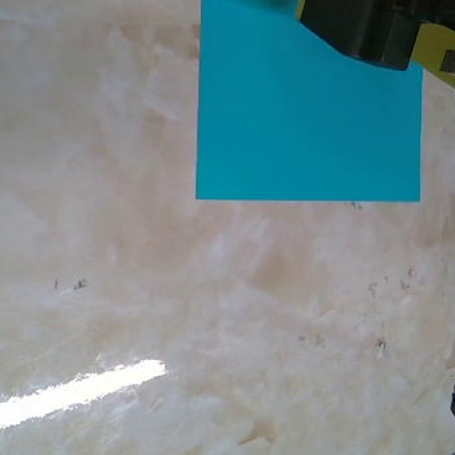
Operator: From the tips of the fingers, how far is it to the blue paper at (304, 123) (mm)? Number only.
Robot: 208
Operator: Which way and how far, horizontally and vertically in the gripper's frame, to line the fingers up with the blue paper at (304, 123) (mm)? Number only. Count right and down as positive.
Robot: [57, 24]
